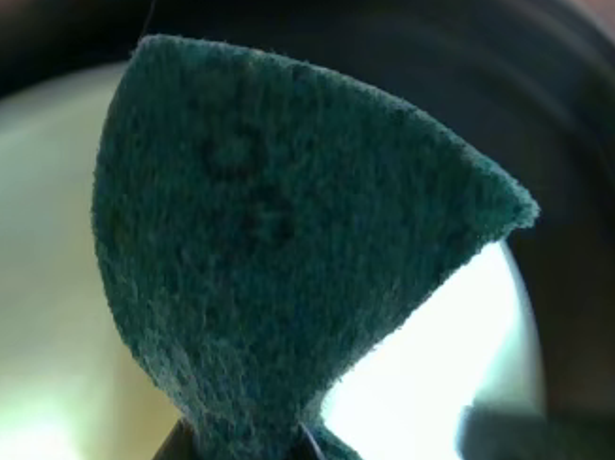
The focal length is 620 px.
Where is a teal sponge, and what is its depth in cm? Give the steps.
Location: (295, 204)
Edges: (129, 348), (376, 91)
Size in the image = sqrt((376 - 129)^2 + (348 - 91)^2) = 356 px
Physical size ≈ 4.6 cm
Depth = focal length * physical size / size in the image = 620 * 4.6 / 356 = 8.0 cm
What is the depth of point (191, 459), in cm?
7.7
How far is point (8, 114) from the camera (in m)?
0.125
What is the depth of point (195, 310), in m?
0.076
